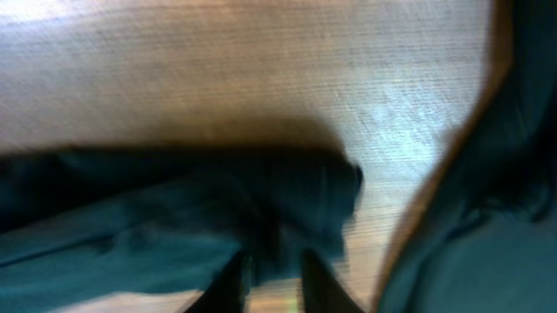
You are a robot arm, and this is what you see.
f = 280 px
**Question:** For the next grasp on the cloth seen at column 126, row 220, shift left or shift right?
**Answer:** Left.

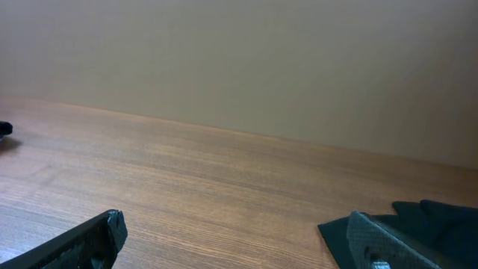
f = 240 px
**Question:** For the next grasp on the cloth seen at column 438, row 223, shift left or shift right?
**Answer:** Right.

